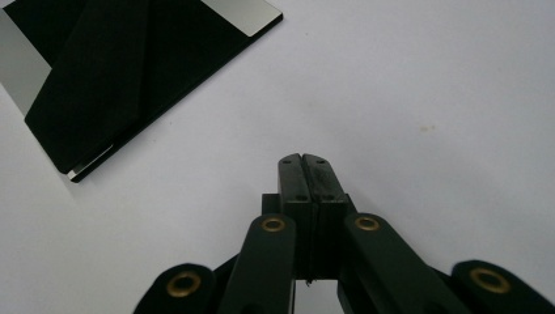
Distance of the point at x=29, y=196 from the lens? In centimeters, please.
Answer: 15.3 cm.
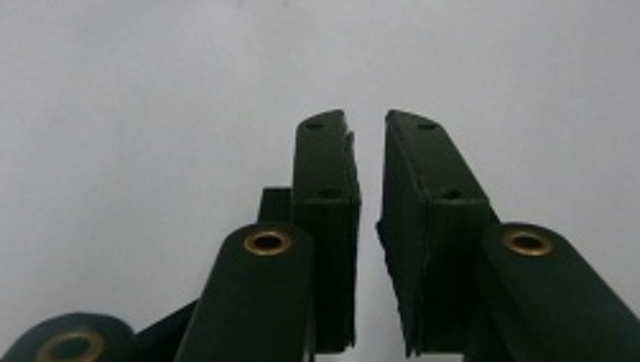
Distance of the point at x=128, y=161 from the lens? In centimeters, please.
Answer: 14.5 cm.
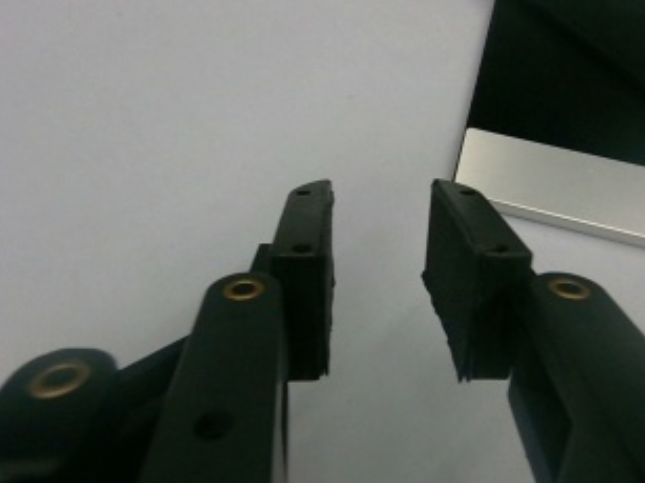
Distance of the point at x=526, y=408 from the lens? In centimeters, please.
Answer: 7.2 cm.
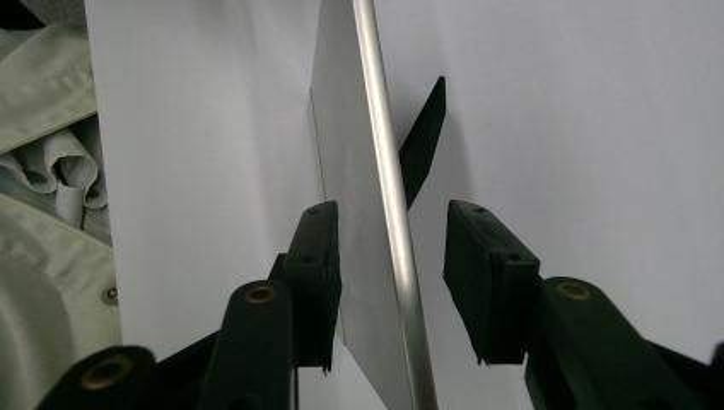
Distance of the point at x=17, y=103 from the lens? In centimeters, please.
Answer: 27.0 cm.
